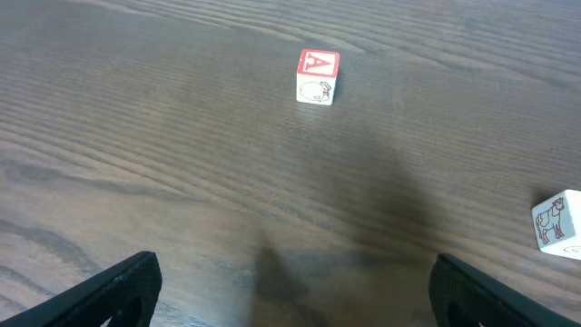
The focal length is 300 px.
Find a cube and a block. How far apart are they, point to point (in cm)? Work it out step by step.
Cube: at (557, 213), depth ≈ 17.3 cm
Block: at (318, 71), depth ≈ 22.4 cm
Gap across the image ≈ 17.0 cm
Depth gap = 22.4 − 17.3 = 5.1 cm
Total distance = √(gap across the image² + depth gap²) = √(17.0² + 5.1²) = 17.7 cm
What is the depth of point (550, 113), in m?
0.239
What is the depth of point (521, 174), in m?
0.211
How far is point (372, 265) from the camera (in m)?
0.181
